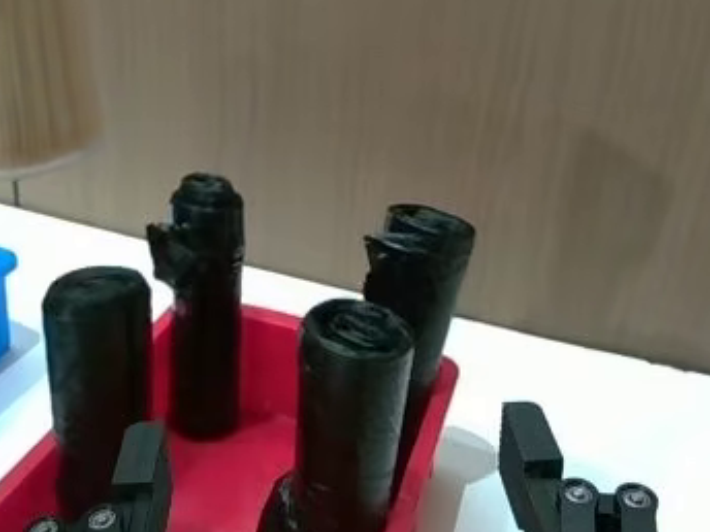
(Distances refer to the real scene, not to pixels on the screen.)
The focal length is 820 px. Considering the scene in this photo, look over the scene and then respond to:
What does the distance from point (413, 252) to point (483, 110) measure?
0.207 meters

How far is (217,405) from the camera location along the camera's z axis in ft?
1.606

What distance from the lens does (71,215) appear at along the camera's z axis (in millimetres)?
740

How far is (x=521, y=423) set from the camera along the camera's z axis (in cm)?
15.7

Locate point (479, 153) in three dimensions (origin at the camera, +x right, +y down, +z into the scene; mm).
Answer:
(90, -82, 591)

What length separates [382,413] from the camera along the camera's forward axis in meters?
0.327

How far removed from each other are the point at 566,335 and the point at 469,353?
8.0 centimetres

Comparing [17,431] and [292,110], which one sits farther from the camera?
[292,110]

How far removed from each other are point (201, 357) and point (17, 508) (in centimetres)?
13.4

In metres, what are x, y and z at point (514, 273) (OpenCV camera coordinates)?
(0.120, 0.004, 0.626)

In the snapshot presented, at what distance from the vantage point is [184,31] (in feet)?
2.032

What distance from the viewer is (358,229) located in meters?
0.652

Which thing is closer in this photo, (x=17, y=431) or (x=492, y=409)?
(x=17, y=431)

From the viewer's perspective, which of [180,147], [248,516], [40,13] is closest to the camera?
[40,13]

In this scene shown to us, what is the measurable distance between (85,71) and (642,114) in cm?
42.4

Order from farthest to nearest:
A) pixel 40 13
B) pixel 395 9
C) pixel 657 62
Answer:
pixel 395 9, pixel 657 62, pixel 40 13

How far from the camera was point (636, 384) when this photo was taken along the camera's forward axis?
59.9 centimetres

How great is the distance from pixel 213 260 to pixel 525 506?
313 mm

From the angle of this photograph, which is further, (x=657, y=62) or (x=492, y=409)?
(x=492, y=409)

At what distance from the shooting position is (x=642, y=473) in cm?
51.9

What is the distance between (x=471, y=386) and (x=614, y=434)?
0.097m

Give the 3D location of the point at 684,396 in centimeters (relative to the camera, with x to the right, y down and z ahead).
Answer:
(22.9, 9.0, 58.8)

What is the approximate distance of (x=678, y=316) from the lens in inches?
23.68
